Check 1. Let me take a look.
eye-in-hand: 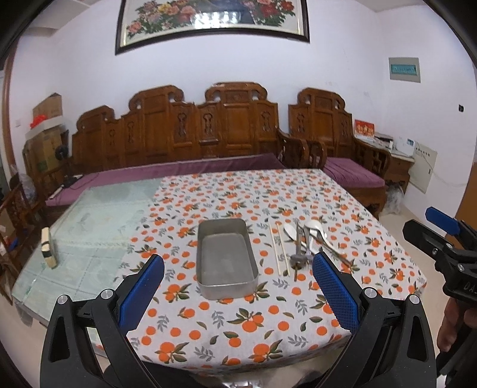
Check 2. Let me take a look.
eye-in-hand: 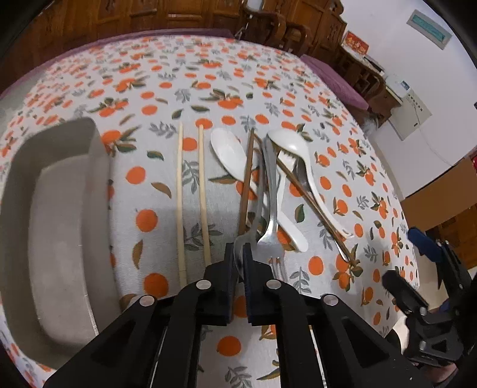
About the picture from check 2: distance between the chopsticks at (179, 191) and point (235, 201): 0.05 meters
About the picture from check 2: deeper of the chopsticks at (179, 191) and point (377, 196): Point (377, 196)
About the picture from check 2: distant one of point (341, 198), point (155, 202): Point (341, 198)
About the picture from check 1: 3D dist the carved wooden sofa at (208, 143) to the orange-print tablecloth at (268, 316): 1.38 meters
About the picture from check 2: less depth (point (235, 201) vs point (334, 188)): Point (235, 201)
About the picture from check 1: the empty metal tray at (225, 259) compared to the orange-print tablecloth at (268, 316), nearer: The orange-print tablecloth
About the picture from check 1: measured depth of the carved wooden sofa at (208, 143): 1.44 meters
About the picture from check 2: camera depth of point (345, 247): 0.19 meters
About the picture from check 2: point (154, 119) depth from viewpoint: 0.19 meters
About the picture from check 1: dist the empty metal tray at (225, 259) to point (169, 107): 1.41 meters
